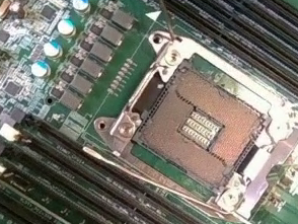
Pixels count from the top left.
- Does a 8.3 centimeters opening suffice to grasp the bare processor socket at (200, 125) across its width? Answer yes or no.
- Yes
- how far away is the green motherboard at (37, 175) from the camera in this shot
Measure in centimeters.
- 22.5 centimeters
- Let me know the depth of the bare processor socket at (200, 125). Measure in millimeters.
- 223 millimeters
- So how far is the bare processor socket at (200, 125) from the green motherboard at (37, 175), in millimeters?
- 95 millimeters
